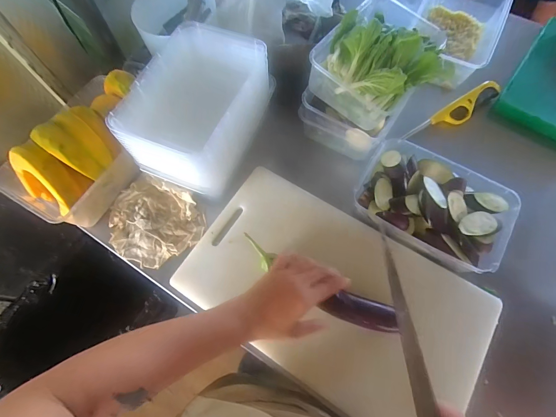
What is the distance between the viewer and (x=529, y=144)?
0.600 meters

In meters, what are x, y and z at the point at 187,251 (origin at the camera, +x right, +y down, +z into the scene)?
(-0.147, 0.071, 0.490)

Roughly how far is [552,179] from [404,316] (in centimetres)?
47.5

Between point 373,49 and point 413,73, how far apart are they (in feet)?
0.219

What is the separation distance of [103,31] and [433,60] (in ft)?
2.070

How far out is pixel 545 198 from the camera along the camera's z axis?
22.60 inches

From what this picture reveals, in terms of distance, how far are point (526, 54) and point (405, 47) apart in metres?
0.417

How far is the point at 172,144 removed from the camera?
48.3 cm

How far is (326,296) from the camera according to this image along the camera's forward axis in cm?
38.5

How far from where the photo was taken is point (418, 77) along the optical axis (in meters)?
0.432

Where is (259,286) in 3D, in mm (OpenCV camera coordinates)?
(-23, 98, 380)

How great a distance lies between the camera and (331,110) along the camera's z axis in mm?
495

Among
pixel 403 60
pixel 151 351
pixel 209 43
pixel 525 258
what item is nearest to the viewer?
pixel 151 351

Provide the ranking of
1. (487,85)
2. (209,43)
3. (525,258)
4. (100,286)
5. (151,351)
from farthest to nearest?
(100,286) > (487,85) > (525,258) > (209,43) > (151,351)

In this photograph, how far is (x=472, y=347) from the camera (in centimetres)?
41.9

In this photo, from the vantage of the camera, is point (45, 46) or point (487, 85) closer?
point (45, 46)

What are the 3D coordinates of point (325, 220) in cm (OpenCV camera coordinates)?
(7.7, 2.0, 49.0)

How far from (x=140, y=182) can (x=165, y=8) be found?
0.333m

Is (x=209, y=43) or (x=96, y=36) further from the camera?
(x=96, y=36)

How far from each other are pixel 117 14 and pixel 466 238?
35.03 inches

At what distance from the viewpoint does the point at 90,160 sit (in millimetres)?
449

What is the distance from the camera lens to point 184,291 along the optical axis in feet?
1.529

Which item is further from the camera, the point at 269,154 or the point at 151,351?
the point at 269,154
